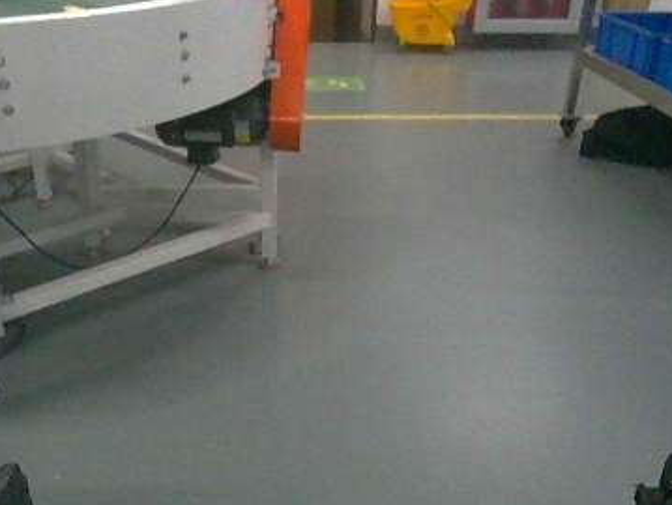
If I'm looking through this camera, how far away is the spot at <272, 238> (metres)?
2.27 m

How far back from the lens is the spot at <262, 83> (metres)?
1.96 m

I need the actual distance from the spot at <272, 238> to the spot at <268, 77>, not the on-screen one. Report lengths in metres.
0.53 m

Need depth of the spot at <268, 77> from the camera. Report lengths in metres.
1.92 m

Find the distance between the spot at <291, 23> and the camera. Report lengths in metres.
1.95 m

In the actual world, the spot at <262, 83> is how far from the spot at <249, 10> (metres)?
0.23 m

